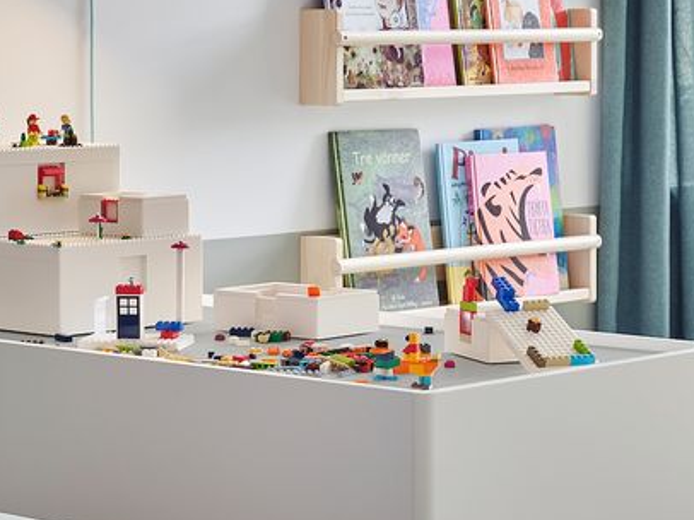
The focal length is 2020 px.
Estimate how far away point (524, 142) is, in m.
4.230
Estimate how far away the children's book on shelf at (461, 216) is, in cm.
405.5
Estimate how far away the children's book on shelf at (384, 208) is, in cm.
393.4
